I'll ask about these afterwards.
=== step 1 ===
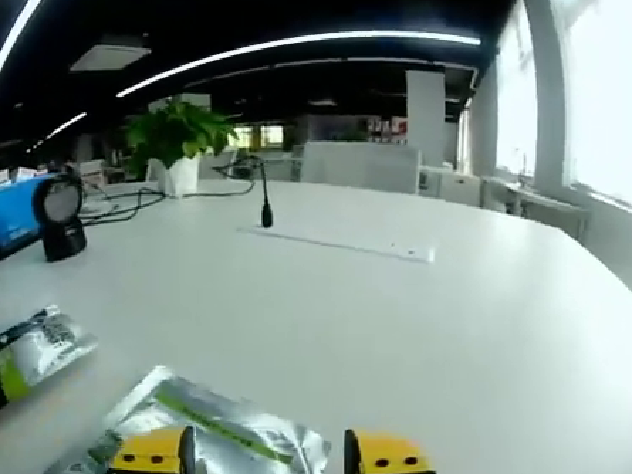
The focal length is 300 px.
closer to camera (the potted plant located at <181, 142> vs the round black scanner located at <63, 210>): The round black scanner
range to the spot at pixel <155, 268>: 322 millimeters
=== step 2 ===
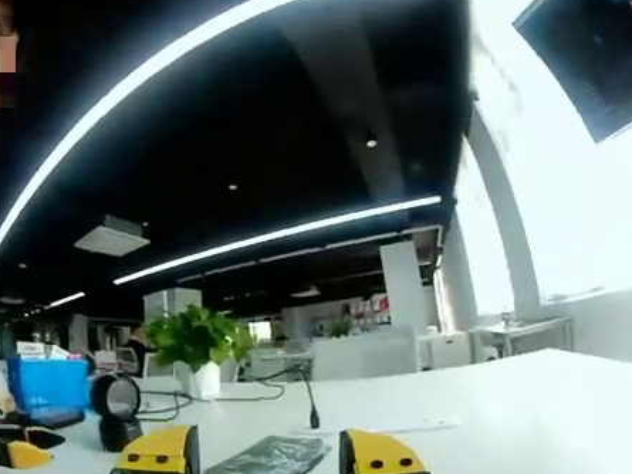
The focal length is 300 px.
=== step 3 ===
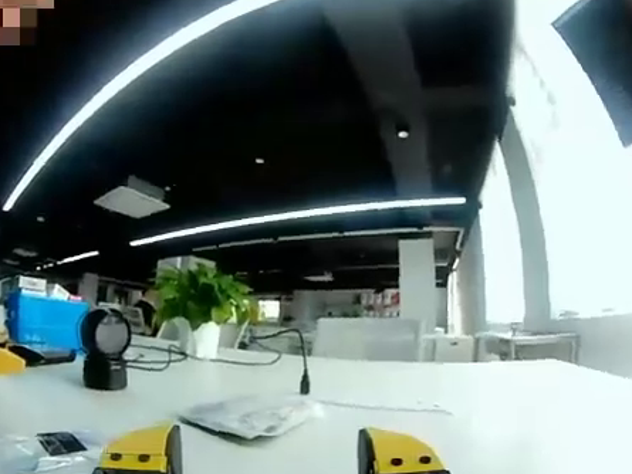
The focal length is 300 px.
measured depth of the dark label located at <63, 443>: 142 millimeters
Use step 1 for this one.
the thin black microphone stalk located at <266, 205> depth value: 469 millimeters
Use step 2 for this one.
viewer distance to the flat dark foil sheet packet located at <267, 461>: 314 millimeters
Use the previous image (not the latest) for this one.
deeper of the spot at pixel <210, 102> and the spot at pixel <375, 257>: The spot at pixel <375, 257>
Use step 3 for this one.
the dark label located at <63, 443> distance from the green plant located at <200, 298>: 738 millimeters
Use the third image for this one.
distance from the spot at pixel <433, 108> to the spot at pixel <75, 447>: 3055 millimeters
